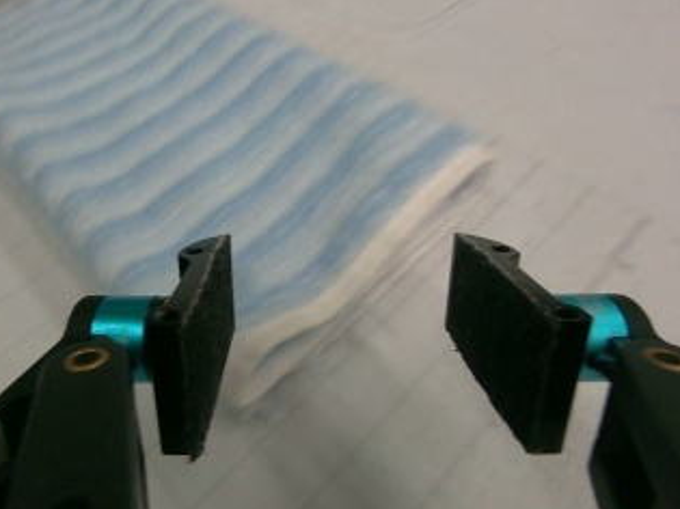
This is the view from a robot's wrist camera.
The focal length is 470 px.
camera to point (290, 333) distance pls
13.5 cm
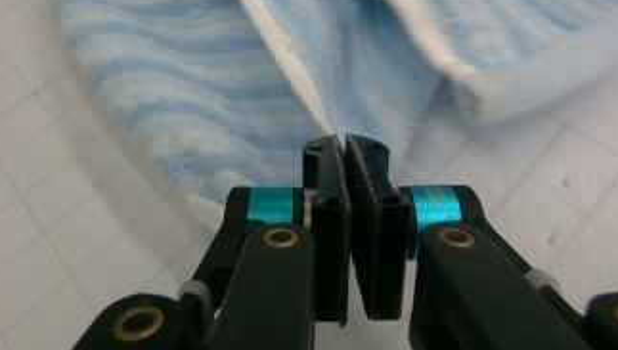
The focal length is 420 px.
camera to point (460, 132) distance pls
13.5 cm
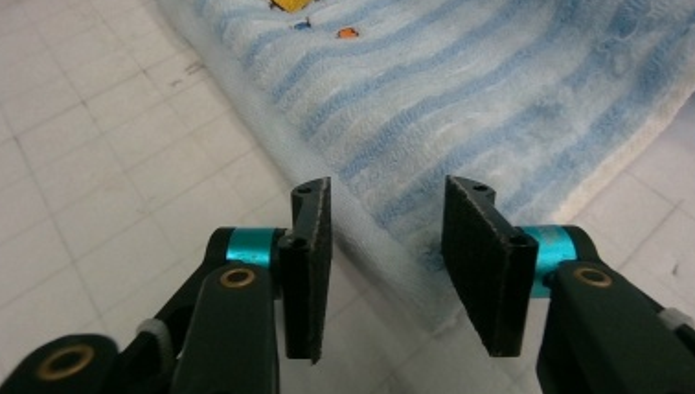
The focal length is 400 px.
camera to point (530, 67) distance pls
13.8 cm
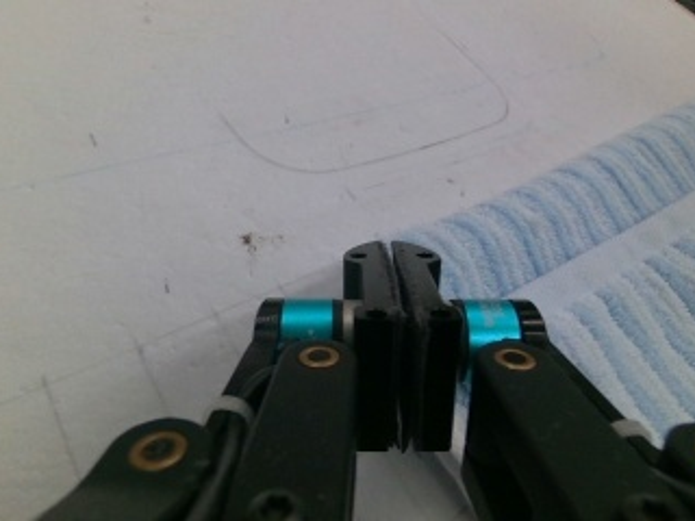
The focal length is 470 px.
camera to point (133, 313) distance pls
11.5 cm
